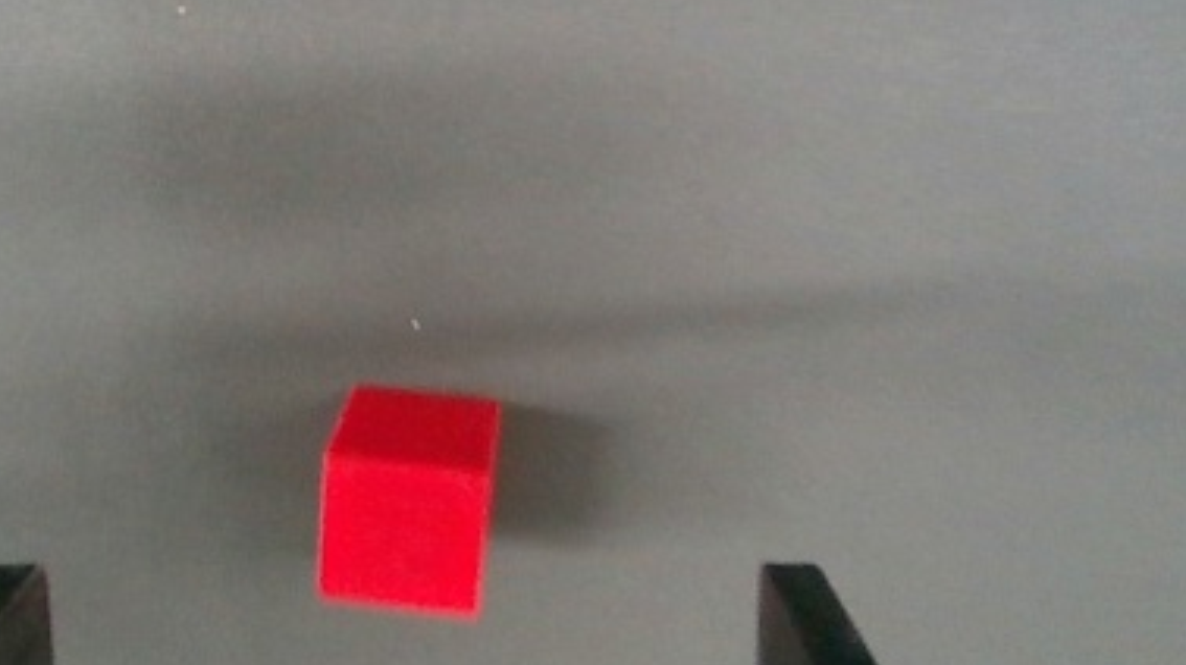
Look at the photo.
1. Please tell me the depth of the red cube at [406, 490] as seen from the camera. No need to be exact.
Close to 25 centimeters.
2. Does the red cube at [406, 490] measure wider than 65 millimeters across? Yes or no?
no
